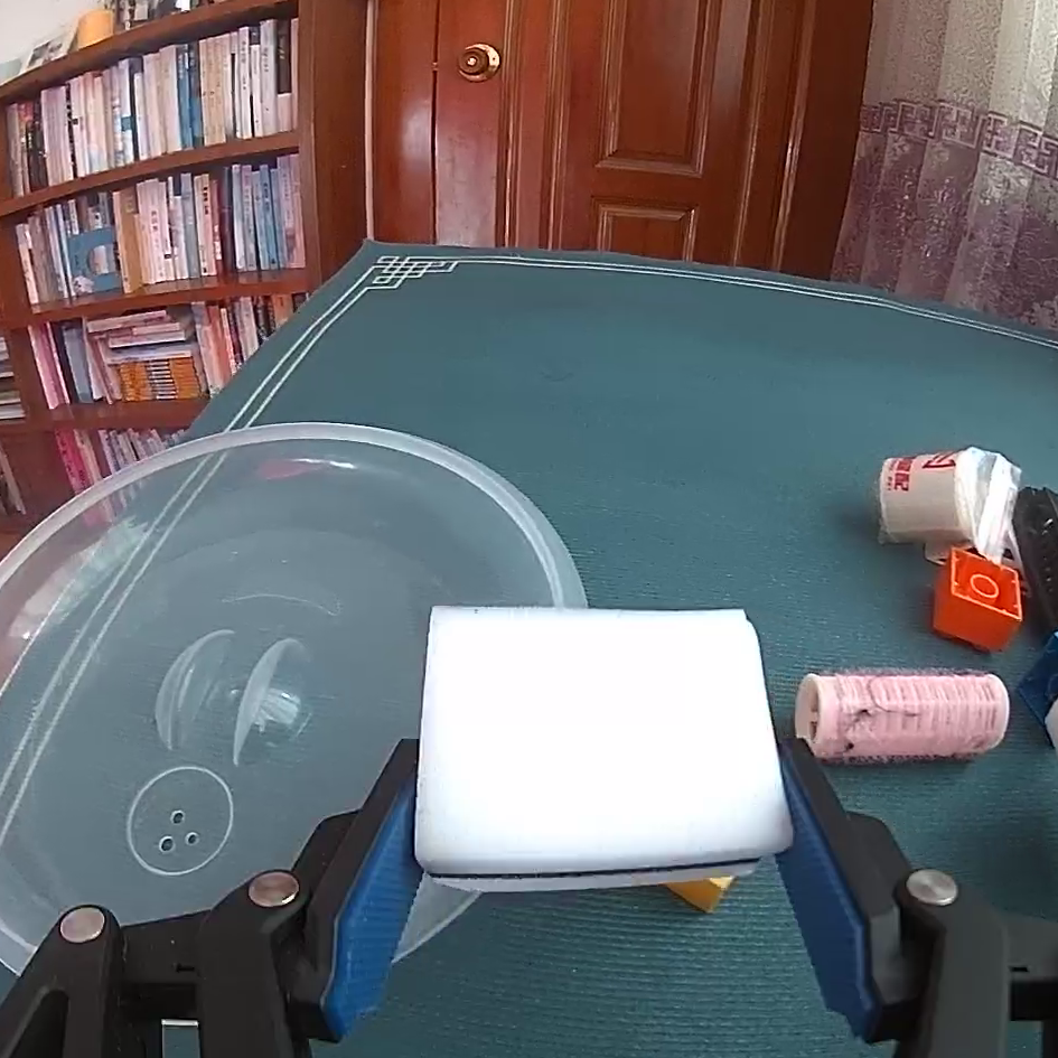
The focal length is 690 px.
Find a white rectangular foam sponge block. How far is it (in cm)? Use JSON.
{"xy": [598, 747], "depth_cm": 10.5}
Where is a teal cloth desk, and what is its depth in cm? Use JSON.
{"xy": [671, 395], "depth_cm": 36.9}
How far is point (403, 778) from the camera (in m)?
0.100
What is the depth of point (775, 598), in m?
0.255
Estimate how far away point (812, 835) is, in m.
0.089
